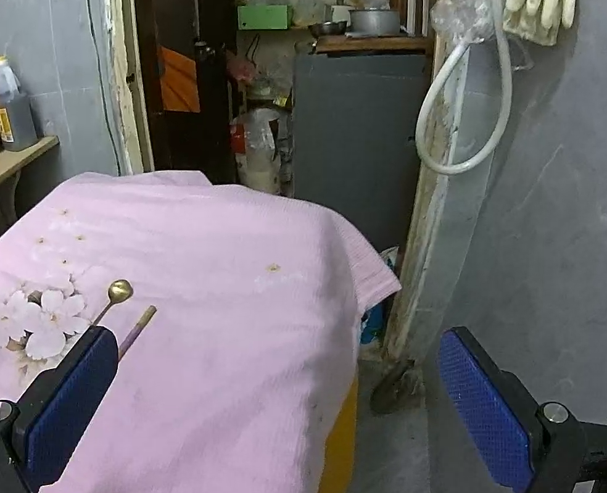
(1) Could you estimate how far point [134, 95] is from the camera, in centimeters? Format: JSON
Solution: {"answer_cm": 77.0}
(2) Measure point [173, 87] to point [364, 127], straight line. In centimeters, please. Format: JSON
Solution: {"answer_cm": 93.2}
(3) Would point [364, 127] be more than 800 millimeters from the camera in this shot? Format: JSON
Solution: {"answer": true}
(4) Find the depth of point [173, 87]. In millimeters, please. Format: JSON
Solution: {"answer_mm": 1513}
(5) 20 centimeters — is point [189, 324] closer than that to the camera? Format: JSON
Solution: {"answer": false}
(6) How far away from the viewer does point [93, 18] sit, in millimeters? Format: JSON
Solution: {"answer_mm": 635}
